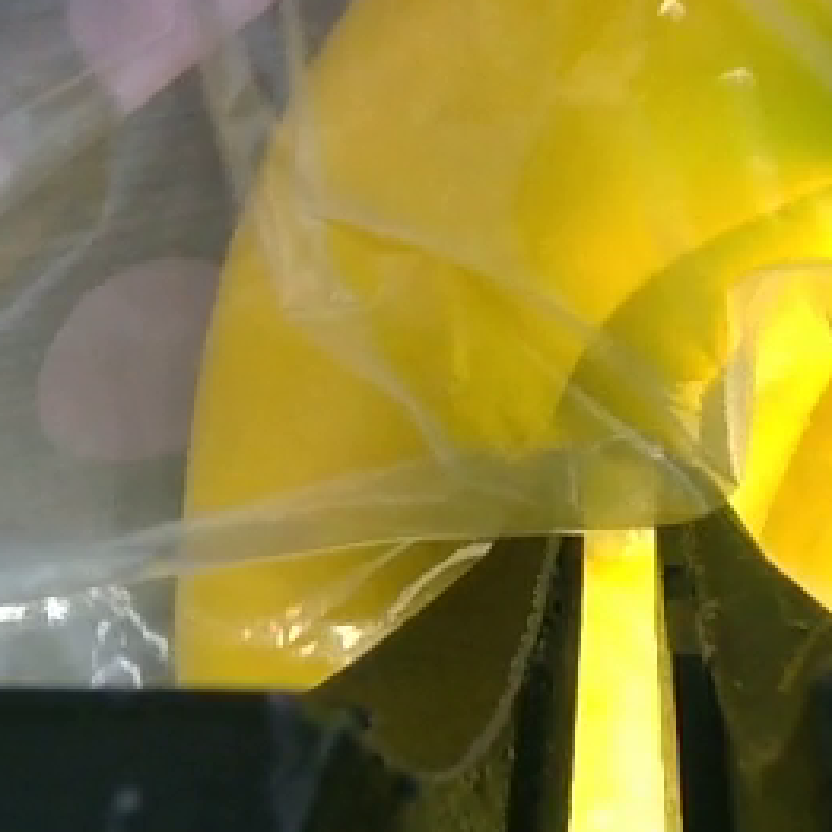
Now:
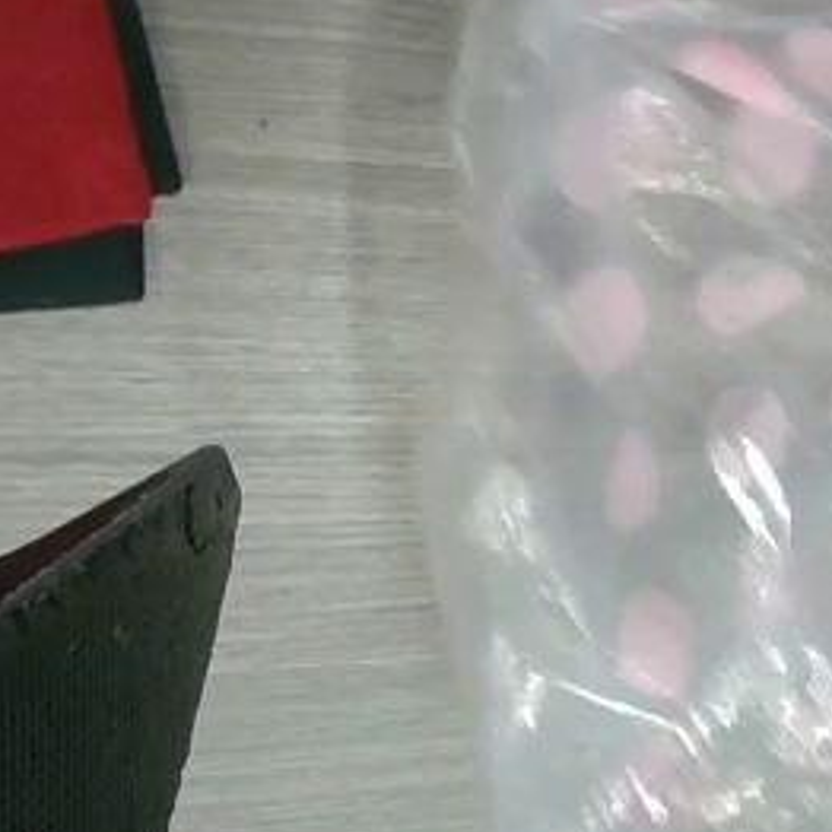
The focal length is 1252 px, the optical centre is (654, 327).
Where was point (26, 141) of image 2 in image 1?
out of view
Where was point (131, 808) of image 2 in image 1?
on the gripper
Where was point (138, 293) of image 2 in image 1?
out of view
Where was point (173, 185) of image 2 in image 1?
out of view
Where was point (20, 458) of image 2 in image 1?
out of view
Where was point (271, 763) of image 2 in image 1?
out of view
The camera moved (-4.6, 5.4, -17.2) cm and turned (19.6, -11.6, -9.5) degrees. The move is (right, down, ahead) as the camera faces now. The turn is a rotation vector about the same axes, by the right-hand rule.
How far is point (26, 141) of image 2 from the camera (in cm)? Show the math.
Match in image 1: out of view, so can't triangulate
Depth by eye ≈ 22.8 cm
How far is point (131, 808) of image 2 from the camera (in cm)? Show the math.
Match in image 1: it moves with the camera, so can't triangulate
Depth by eye ≈ 11.1 cm
